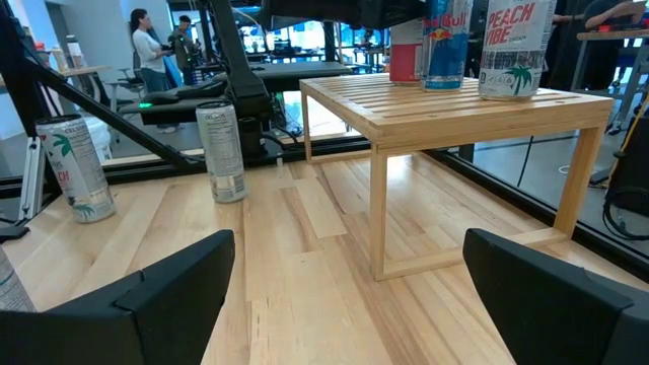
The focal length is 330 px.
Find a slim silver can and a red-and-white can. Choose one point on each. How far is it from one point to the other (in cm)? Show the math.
Slim silver can: pixel (215, 113), depth ≈ 47.7 cm
Red-and-white can: pixel (407, 33), depth ≈ 44.6 cm
Difference in the image plane ≈ 29.0 cm
Depth difference = 47.7 − 44.6 = 3.1 cm
Straight-line distance = √(difference in the image plane² + depth difference²) = √(29.0² + 3.1²) = 29.2 cm
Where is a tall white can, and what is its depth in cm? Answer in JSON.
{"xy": [519, 18], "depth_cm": 30.2}
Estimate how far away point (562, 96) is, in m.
0.34
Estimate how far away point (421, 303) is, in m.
0.32
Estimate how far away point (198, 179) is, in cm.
63.8
